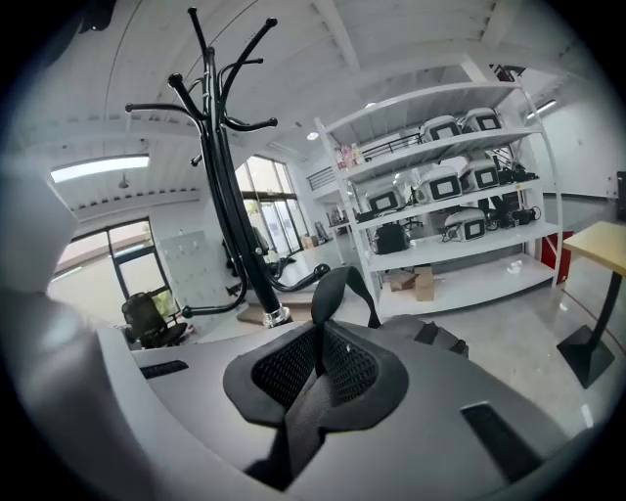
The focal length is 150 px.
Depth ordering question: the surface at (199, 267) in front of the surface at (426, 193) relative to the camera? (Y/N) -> N
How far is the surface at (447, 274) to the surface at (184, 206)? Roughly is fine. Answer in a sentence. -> Between the surface at (447, 274) and the surface at (184, 206), the distance is 4.6 meters.
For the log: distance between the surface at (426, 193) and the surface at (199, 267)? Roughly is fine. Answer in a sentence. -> The surface at (426, 193) and the surface at (199, 267) are 3.5 meters apart.
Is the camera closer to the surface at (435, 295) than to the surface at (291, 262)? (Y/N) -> Y
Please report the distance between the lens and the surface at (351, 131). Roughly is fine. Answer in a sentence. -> The estimated depth of the surface at (351, 131) from the camera is 1.1 meters.
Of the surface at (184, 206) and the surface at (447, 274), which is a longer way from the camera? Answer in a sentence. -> Of the pair the surface at (184, 206) and the surface at (447, 274), the one farther out is the surface at (184, 206).
